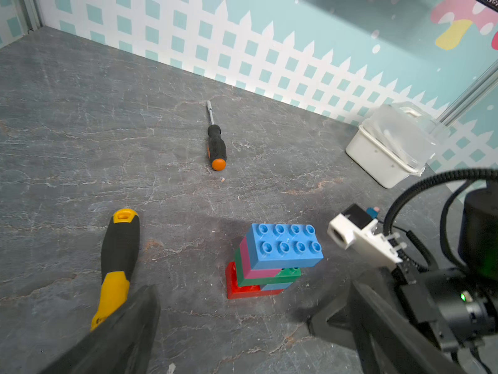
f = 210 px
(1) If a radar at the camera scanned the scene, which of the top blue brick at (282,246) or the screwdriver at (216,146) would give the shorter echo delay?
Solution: the top blue brick
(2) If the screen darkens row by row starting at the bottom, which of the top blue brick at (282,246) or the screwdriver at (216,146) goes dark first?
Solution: the top blue brick
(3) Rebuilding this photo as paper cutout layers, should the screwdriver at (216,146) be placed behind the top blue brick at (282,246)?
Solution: yes
